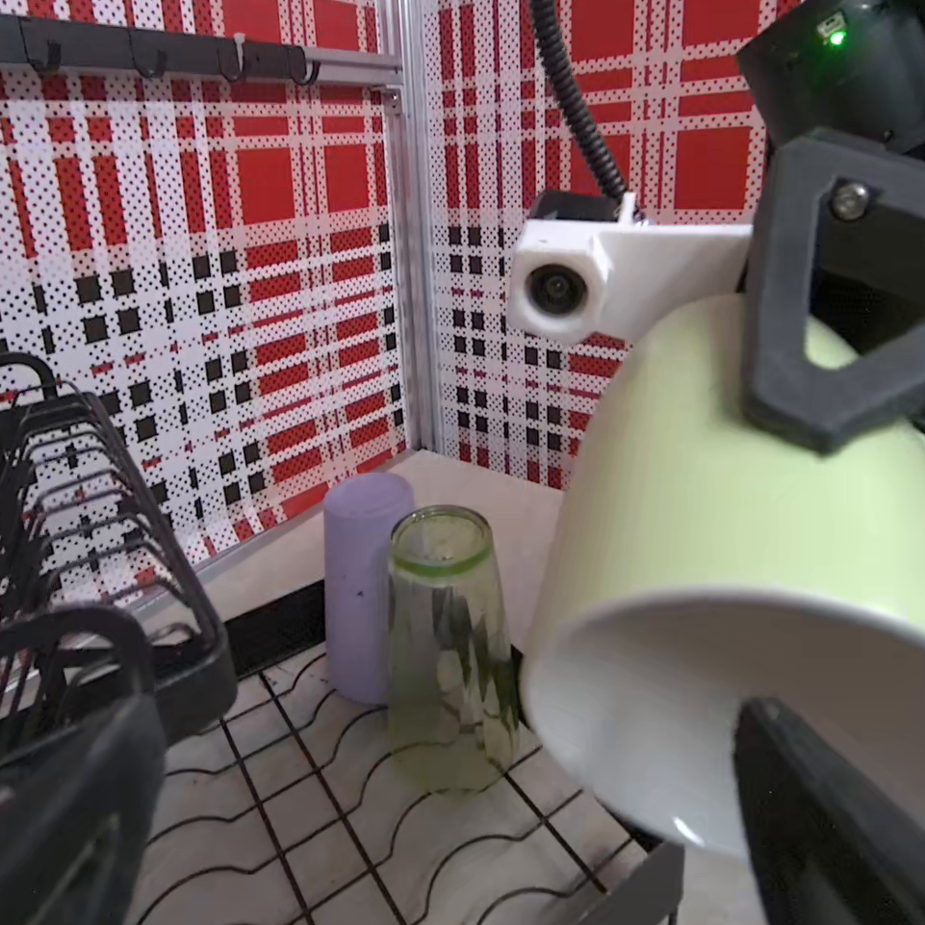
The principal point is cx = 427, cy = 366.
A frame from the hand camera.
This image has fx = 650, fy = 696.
<question>The lilac tumbler's position minus the fingertip position, in camera axes x right, y down, z forward, units of cm: what is it?</question>
<answer>(-5.1, 3.7, 33.7)</answer>
<question>Vector, fingertips to the green mug, camera axes x right, y down, z forward, cm.</question>
<answer>(4.6, -2.2, 0.2)</answer>
